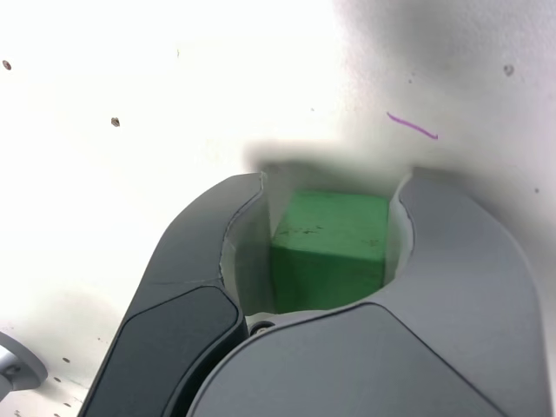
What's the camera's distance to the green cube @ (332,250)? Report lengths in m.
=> 0.116 metres from the camera.
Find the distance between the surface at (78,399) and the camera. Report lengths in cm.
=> About 40.8 centimetres from the camera.
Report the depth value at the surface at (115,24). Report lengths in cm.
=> Looks like 13.5 centimetres.
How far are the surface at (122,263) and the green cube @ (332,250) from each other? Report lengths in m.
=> Close to 0.165 metres.
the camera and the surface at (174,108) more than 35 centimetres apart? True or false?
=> false
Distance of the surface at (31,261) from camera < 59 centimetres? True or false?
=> true
